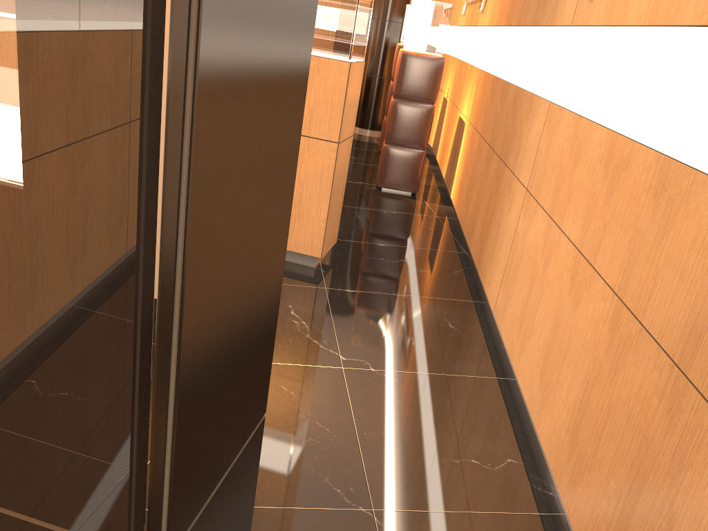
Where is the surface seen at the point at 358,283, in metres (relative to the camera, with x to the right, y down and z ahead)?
(0.03, 0.12, 4.33)

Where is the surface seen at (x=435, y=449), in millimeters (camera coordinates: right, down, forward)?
(365, 818, 2734)

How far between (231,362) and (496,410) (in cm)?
240

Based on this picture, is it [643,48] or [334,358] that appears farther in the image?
[334,358]

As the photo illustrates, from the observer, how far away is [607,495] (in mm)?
2036

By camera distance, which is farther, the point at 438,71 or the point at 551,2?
the point at 438,71

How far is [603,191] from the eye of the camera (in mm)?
2499

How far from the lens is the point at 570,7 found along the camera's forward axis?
338 centimetres

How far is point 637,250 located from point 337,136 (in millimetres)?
2354

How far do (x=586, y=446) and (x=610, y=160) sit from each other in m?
1.13

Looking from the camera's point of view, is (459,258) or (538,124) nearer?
(538,124)

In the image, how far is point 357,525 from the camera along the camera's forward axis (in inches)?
88.4

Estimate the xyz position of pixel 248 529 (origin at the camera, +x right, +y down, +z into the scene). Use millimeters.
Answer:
(-230, 575, 1336)

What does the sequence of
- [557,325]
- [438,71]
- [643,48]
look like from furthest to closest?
[438,71] > [557,325] > [643,48]

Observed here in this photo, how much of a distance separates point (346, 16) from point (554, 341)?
235 centimetres

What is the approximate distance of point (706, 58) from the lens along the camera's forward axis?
6.17ft

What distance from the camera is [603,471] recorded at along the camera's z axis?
2.09 meters

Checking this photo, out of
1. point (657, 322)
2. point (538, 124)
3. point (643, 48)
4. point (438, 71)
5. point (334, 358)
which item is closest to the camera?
point (657, 322)

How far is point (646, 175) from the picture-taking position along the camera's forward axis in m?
2.14

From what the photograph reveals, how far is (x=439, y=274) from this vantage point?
15.5ft

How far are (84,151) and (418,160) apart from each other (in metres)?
6.36

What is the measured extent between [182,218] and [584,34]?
296 cm

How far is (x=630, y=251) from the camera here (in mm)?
2169
